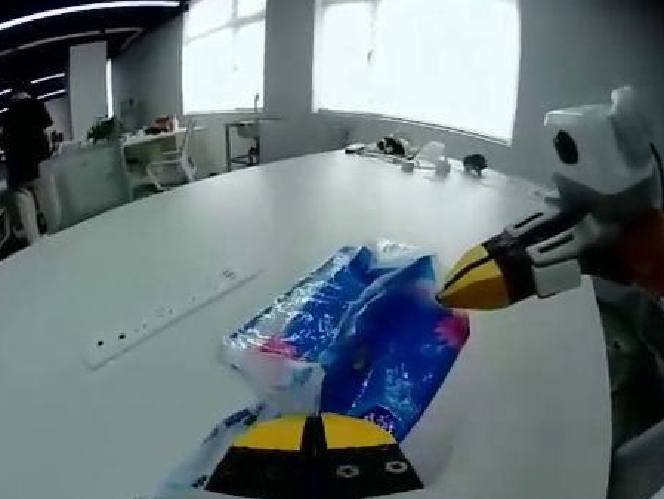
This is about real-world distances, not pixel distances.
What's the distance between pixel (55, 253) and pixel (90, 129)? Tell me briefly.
Approximately 309.6 cm.
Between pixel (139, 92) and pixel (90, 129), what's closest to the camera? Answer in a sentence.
That's pixel (90, 129).
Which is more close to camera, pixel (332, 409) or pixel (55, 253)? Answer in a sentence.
Pixel (332, 409) is closer to the camera.
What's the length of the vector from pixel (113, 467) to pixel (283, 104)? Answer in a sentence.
I get 318.2 cm.
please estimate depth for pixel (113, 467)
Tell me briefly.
Somewhere near 17.9 cm.
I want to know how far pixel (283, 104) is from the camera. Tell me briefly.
Around 287.9 cm.
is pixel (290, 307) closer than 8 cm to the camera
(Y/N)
N.
